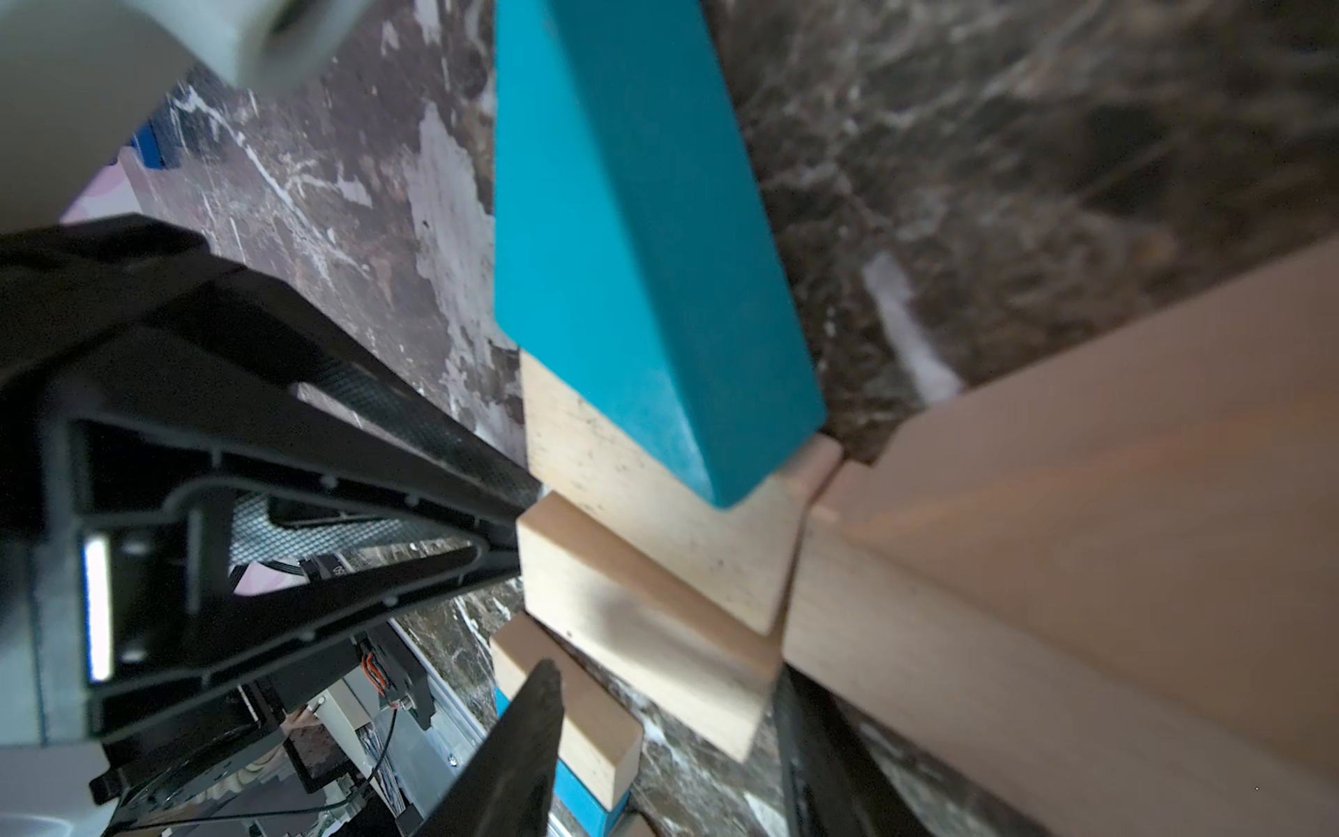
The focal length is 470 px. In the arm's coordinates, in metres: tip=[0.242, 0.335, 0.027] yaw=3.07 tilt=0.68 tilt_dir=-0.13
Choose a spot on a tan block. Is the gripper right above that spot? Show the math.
Tan block: pixel (652, 622)
Where the gripper would land: (667, 688)
Offset right in the picture ≈ -0.003 m
Offset up in the picture ≈ 0.016 m
Picture right, in the arm's axes = (cos(yaw), sin(yaw)) = (cos(3.07), sin(3.07)) = (-0.997, 0.072)
Picture up, in the arm's axes = (-sin(yaw), cos(yaw)) = (-0.072, -0.997)
Move = offset right * picture right + offset up * picture up = -0.003 * (-0.997, 0.072) + 0.016 * (-0.072, -0.997) = (0.002, -0.016) m
New position = tip + move = (0.242, 0.335) + (0.002, -0.016) = (0.244, 0.319) m
Length of the move = sqrt(0.002^2 + (-0.016)^2) = 0.016 m
Lined up (within 0.02 m)? 0.016 < 0.02, so yes
